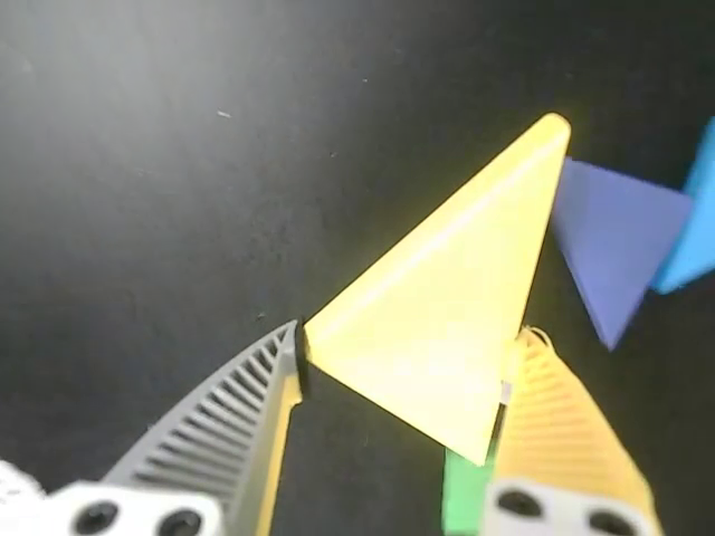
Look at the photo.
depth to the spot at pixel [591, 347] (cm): 15.7
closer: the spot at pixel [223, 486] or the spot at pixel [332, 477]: spot at pixel [223, 486]
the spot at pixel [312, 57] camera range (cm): 12.9
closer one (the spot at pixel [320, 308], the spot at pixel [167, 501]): spot at pixel [167, 501]
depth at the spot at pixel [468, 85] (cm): 13.1
